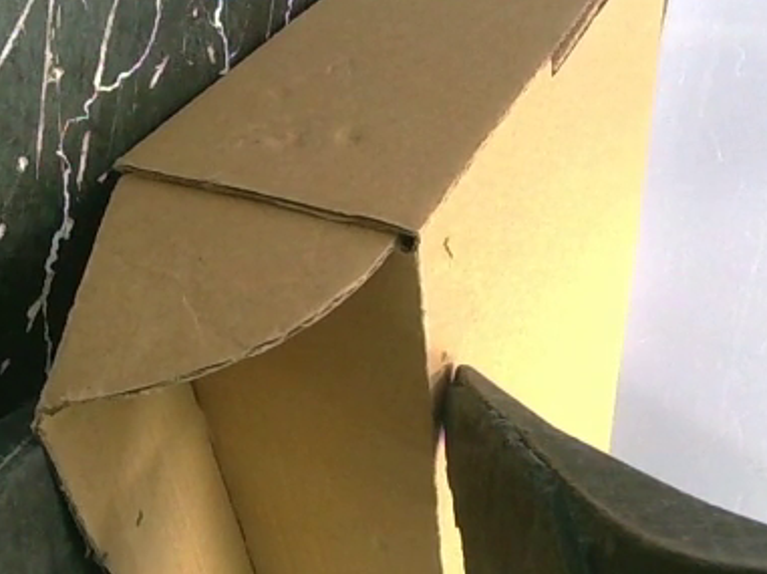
Input: Relative to my gripper, is the cardboard @ (397, 200) on the left or the right?
Output: Right, no doubt.
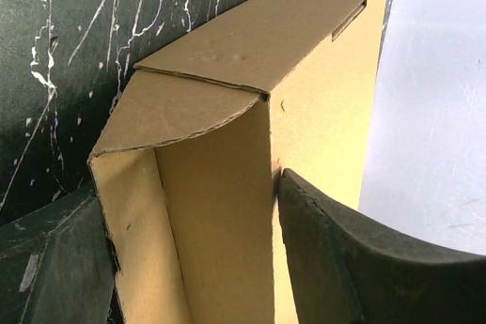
Input: Relative to my gripper, is the cardboard @ (262, 91) on the left or the right?
Output: Right, no doubt.
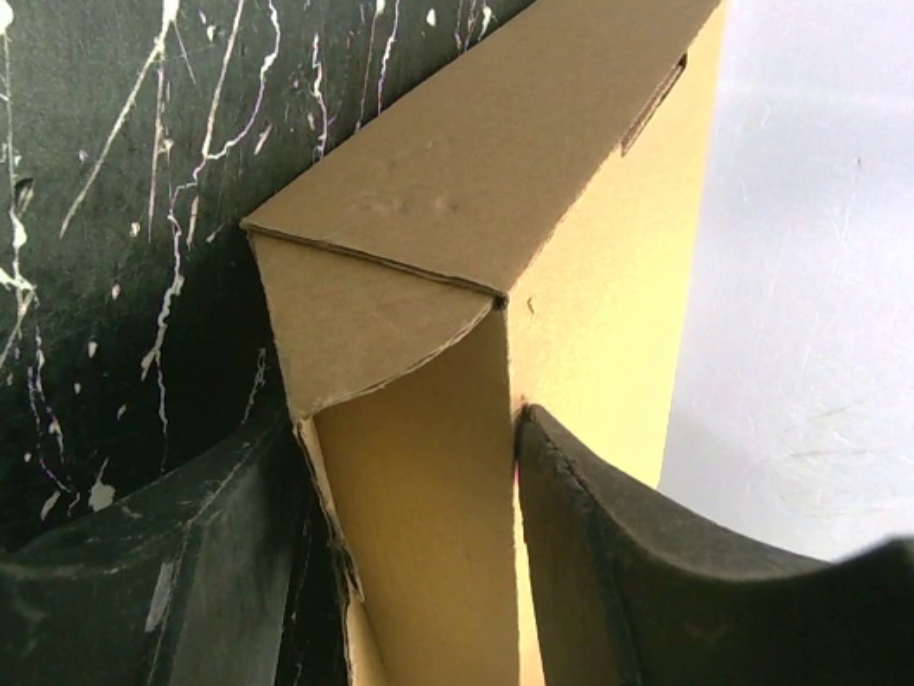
Input: Relative to my gripper, is the cardboard @ (482, 258) on the left or the right?
Output: Right, no doubt.
